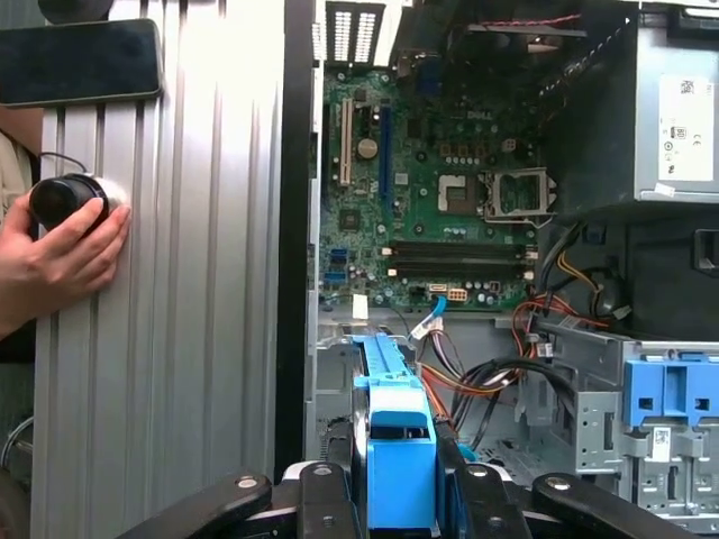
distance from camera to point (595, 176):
15.1 inches.
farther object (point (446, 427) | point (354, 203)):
Point (354, 203).
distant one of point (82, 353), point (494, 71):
Point (82, 353).
